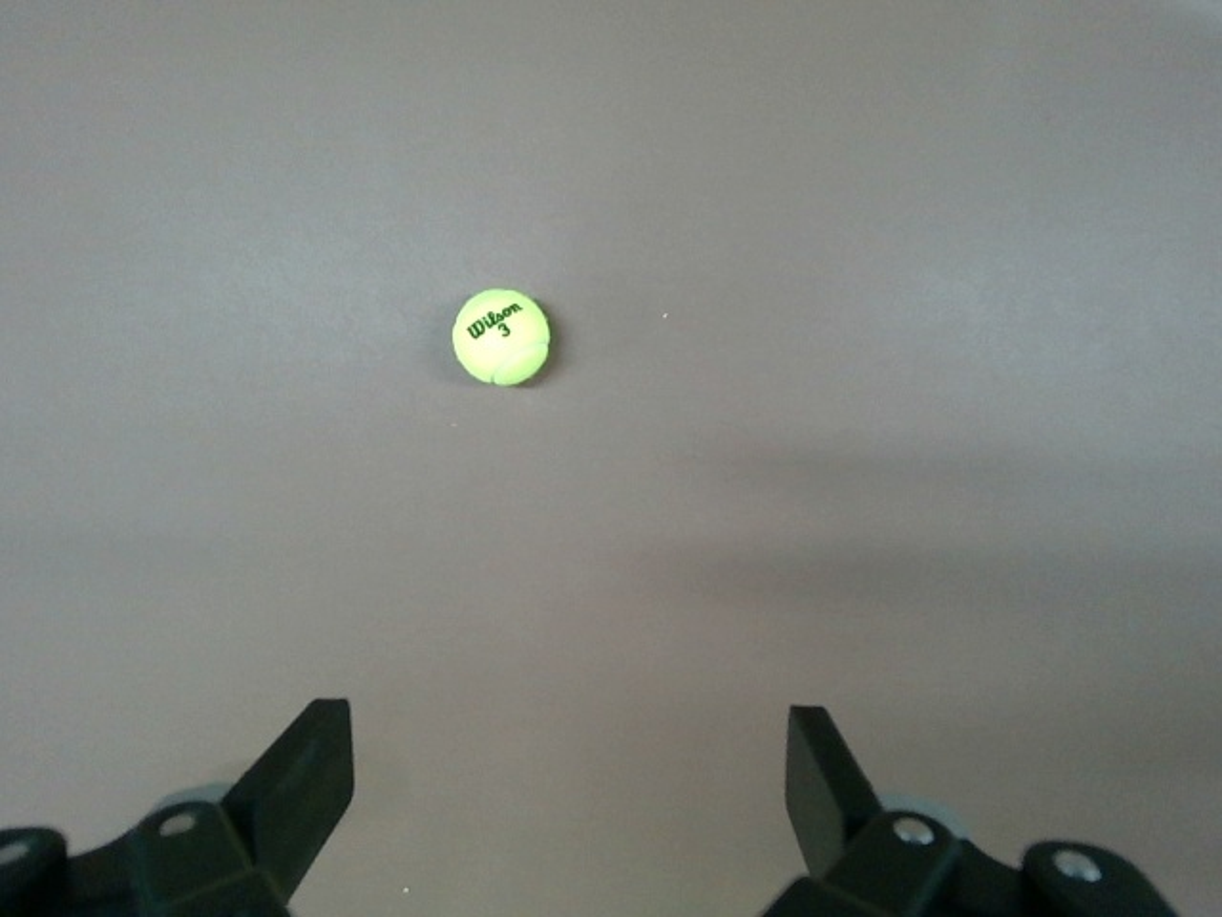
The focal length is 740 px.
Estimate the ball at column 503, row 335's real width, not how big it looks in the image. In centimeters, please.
roughly 6.7 cm
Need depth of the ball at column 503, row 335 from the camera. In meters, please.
Maybe 0.508 m.
